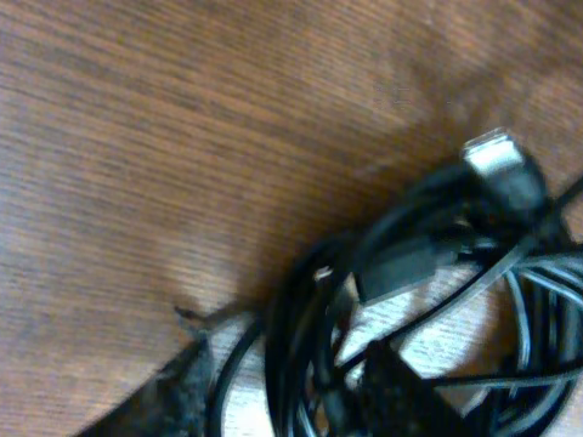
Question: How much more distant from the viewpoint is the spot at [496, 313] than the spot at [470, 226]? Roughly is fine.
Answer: 2 centimetres

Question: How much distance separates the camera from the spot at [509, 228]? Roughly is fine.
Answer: 9 centimetres

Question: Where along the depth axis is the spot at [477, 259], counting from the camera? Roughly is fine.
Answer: 9 centimetres

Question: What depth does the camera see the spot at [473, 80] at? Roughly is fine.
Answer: 9 centimetres

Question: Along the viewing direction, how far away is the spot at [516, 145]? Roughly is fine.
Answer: 9 centimetres

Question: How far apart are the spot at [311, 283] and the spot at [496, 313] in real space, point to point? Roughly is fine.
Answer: 6 centimetres

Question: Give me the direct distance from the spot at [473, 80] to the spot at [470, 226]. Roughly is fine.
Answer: 3 centimetres

